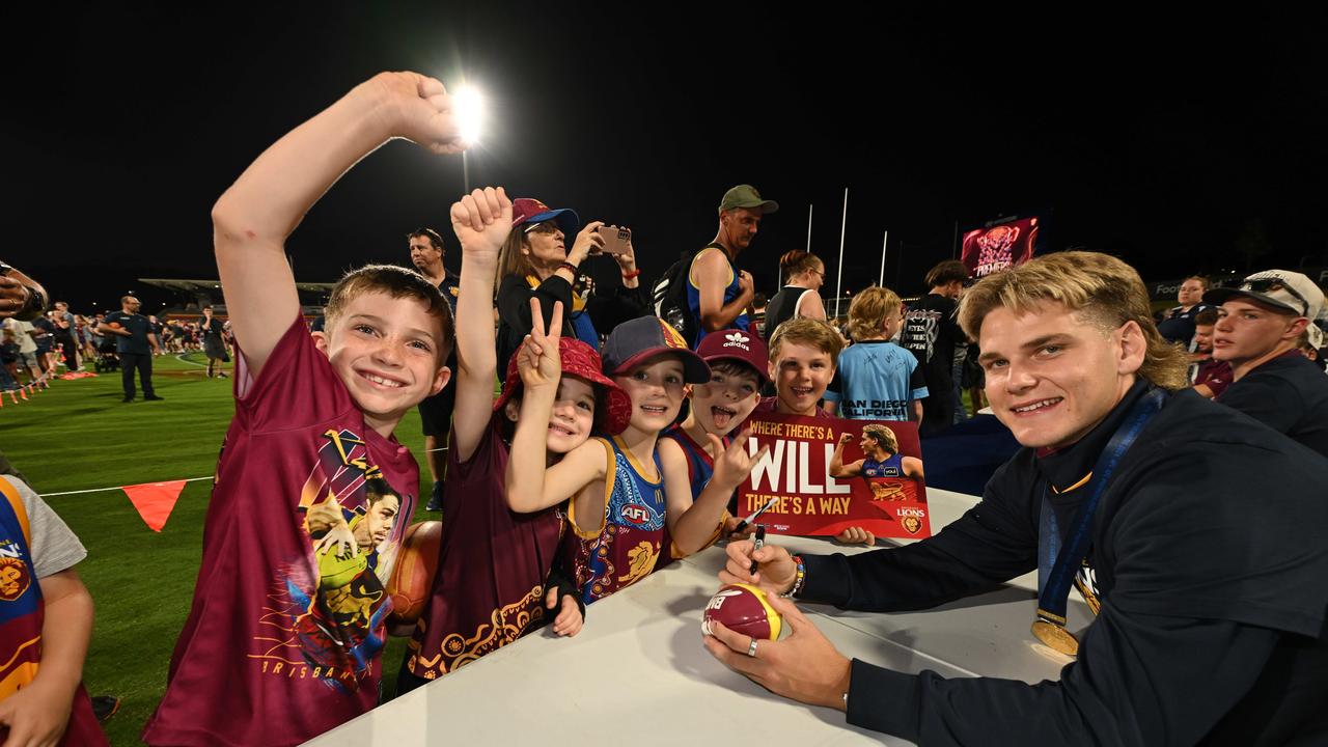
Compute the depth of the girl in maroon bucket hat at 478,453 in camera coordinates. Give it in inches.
40.2 inches
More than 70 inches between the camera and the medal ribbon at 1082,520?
nope
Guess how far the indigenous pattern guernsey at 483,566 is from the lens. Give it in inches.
40.4 inches
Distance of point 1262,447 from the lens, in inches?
28.0 inches
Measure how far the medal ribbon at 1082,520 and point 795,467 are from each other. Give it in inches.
23.5 inches
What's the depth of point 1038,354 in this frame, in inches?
35.1 inches
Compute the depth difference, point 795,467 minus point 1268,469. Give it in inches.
27.6 inches
